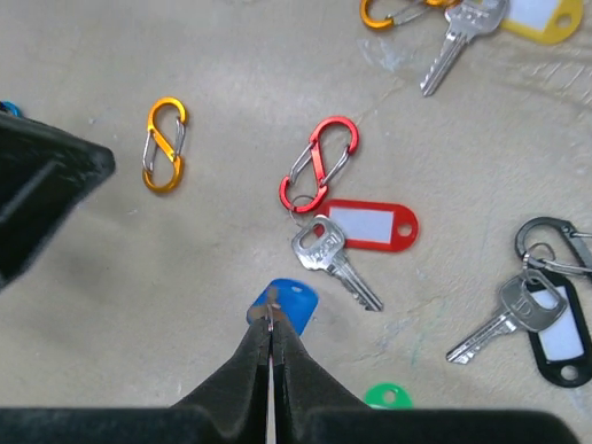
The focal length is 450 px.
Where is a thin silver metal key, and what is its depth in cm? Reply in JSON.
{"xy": [325, 255], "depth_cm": 21.5}
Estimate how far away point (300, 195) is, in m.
0.222
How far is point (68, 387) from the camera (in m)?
0.253
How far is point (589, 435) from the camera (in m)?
0.183
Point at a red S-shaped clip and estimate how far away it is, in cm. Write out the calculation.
Position in the image: (311, 154)
Opposite edges: (289, 209), (348, 119)
Apparent span = sqrt((348 - 289)**2 + (209 - 119)**2) = 108 px
True span ~ 5.1 cm
Depth = focal length * true span / apparent span = 450 * 5.1 / 108 = 21.2 cm
